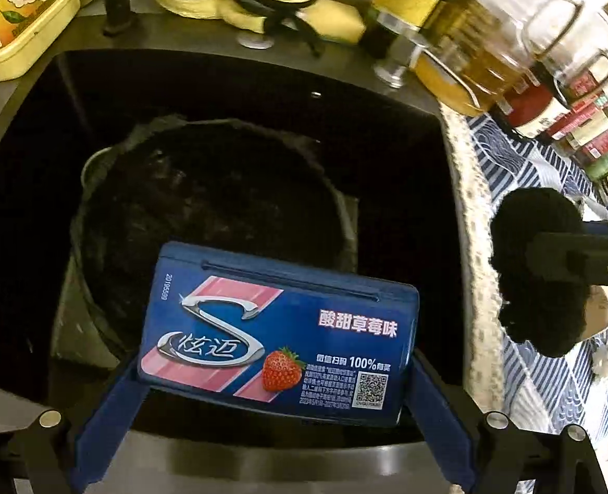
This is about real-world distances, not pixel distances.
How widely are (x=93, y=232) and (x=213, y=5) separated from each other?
0.820 ft

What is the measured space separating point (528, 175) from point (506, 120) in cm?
7.6

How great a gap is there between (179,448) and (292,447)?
67 millimetres

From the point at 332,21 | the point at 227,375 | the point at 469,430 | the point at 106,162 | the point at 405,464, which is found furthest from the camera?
the point at 332,21

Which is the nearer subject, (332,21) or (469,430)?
(469,430)

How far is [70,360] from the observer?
28.1 cm

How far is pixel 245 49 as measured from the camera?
0.258 metres

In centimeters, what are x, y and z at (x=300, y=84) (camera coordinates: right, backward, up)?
(-0.1, -28.0, 15.5)

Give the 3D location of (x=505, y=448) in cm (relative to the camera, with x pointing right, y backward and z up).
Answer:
(5.2, -5.7, -4.9)

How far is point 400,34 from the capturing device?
24.9 cm

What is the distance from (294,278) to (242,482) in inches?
5.52

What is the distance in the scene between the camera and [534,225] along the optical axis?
0.108 metres

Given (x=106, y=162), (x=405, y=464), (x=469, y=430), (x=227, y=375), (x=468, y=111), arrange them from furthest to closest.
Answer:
1. (x=468, y=111)
2. (x=106, y=162)
3. (x=405, y=464)
4. (x=227, y=375)
5. (x=469, y=430)

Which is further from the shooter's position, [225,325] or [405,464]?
[405,464]

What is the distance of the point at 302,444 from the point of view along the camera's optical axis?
0.172 metres

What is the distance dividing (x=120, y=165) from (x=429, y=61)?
328 millimetres

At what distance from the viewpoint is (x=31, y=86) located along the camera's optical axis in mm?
186

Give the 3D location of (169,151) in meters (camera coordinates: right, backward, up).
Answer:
(-0.136, -0.300, 0.100)

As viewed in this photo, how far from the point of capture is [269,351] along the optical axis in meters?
0.095

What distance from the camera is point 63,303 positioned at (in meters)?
0.298

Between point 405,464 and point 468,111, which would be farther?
point 468,111

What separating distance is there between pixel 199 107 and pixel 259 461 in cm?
31.7

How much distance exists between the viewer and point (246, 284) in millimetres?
100
